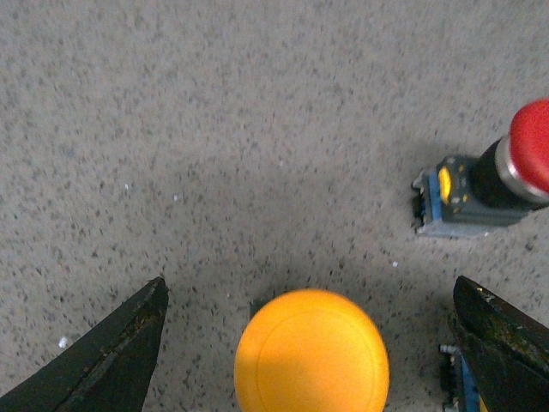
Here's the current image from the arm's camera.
Query: what's the forward distance to the red button at column 528, row 133 from the fingertips along the tool axis
Tell me briefly.
Result: 4.0 cm in the pointing direction.
Query: Report the depth value at the yellow button at column 311, row 354. Answer in a sentence.
Result: The yellow button at column 311, row 354 sits about 8.2 cm away.
Query: What's the lateral misalignment of the red button at column 528, row 133 relative to the jaws? Tell me briefly.
Result: 8.1 cm right, roughly.
Query: In the tool frame, what's the up-or-down component of the offset to the red button at column 528, row 133 from the tool axis? Tell me briefly.
Result: A correction of 3.3 cm up.
